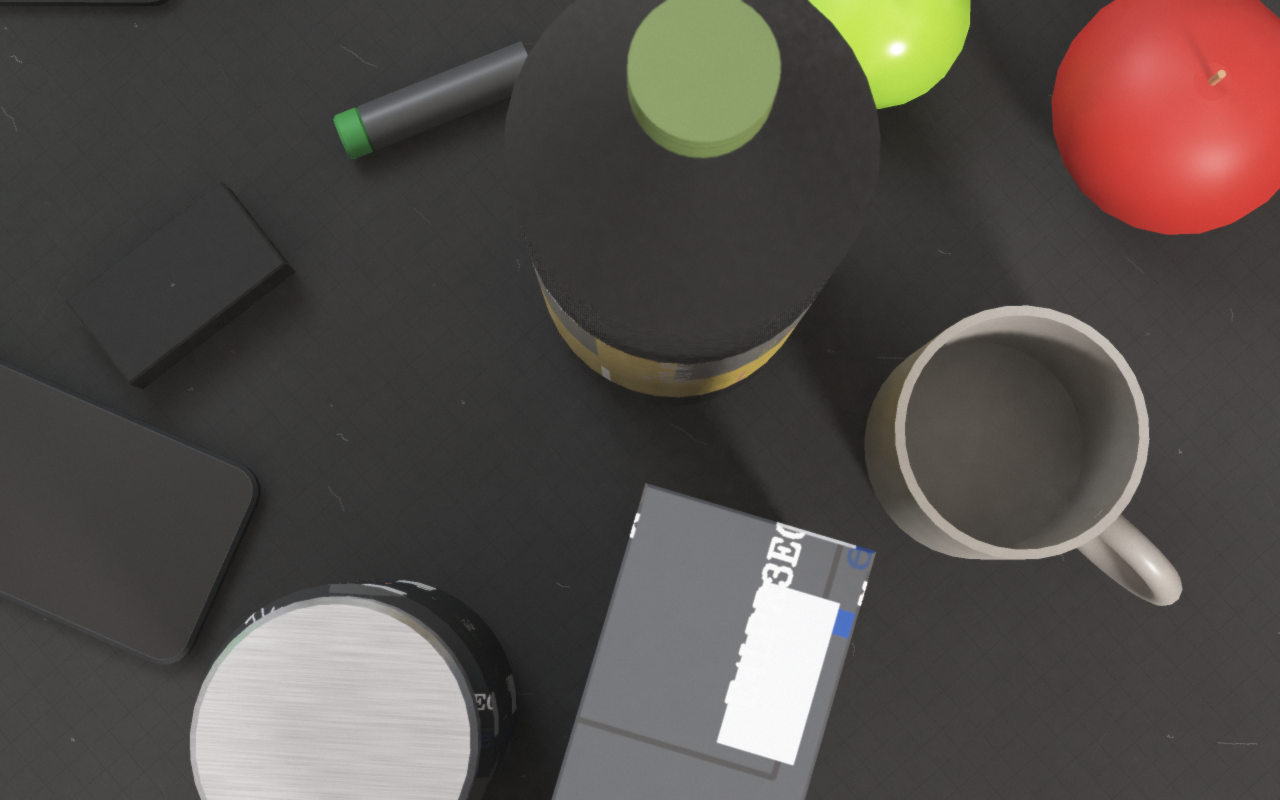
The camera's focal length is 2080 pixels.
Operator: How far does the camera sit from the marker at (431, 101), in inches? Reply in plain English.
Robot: Somewhere near 27.7 in.
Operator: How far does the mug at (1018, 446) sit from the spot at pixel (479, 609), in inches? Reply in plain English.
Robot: roughly 7.6 in
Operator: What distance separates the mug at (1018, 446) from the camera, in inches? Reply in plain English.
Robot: The mug at (1018, 446) sits about 27.9 in away.
